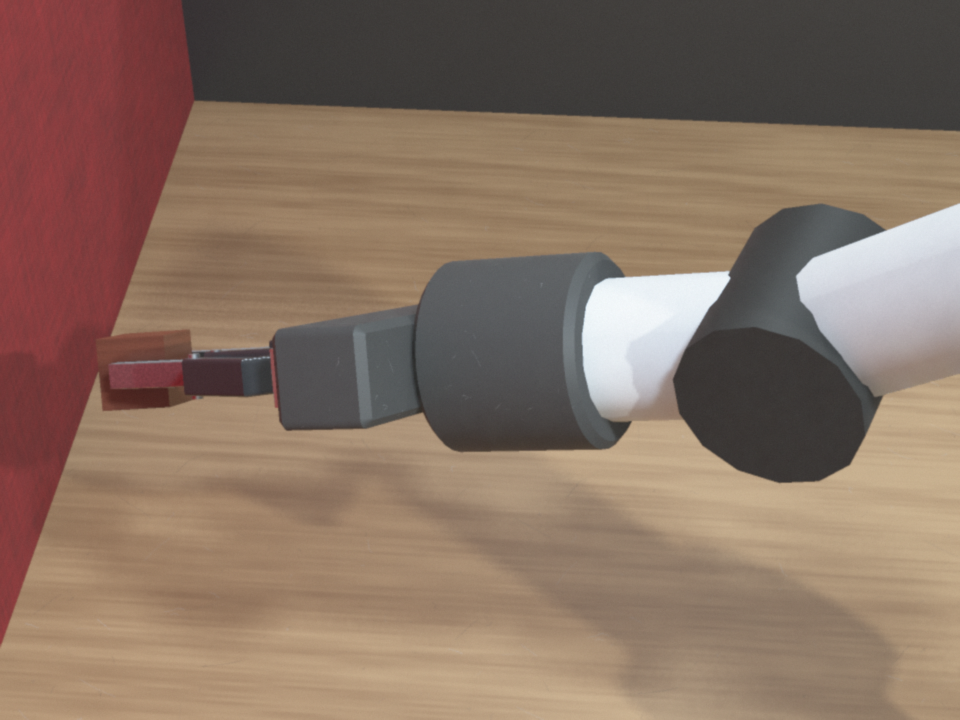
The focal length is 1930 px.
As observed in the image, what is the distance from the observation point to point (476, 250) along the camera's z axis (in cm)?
108.6

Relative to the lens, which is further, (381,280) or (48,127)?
(381,280)

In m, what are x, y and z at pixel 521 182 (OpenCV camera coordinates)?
(0.024, -0.104, 1.134)

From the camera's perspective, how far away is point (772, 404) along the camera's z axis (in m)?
0.632

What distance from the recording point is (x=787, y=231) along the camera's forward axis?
65.7 centimetres

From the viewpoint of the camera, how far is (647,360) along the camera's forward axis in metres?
0.656

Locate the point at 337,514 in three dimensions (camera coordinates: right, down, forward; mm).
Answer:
(-69, 75, 934)

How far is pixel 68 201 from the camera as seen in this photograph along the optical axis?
0.945 m

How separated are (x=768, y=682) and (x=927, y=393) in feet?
0.702

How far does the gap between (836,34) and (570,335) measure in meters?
0.536

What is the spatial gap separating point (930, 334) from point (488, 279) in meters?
0.167

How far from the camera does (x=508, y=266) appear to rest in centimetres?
68.7

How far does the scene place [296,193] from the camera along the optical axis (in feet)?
3.704

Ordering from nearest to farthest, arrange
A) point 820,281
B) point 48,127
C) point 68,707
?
point 820,281 → point 68,707 → point 48,127

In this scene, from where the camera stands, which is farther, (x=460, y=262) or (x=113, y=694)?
(x=113, y=694)

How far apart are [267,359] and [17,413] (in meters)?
0.230

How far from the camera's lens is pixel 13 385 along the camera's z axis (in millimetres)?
874
